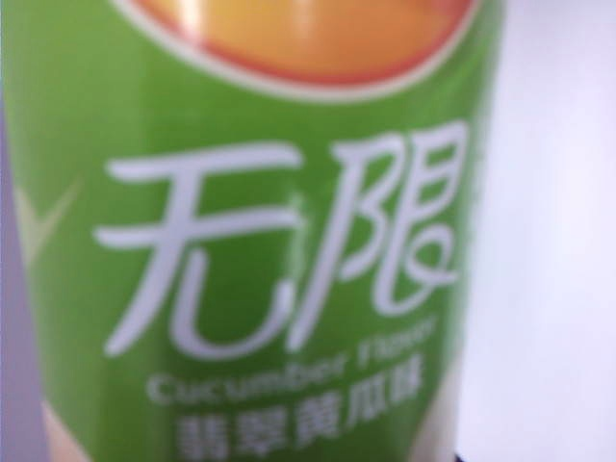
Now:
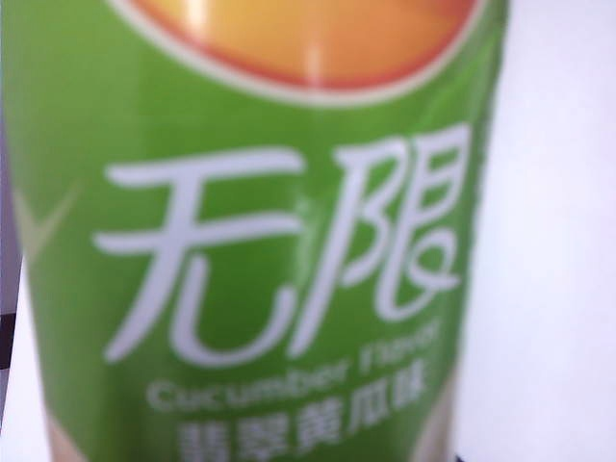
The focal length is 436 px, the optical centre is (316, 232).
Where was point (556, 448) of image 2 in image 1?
out of view
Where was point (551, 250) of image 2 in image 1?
out of view
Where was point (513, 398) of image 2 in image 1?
out of view
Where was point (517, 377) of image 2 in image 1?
out of view
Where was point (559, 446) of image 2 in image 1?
out of view
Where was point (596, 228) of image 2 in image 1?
out of view
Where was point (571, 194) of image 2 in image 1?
out of view
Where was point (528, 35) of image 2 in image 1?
out of view
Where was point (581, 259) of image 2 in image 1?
out of view
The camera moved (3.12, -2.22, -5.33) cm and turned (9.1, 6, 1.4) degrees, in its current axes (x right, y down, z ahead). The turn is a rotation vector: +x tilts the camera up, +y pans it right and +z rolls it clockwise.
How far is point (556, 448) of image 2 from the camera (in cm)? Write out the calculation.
Same point in image 1: out of view, so can't triangulate
Depth ≈ 23.3 cm
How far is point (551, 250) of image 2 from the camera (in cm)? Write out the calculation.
Same point in image 1: out of view, so can't triangulate
Depth ≈ 24.3 cm
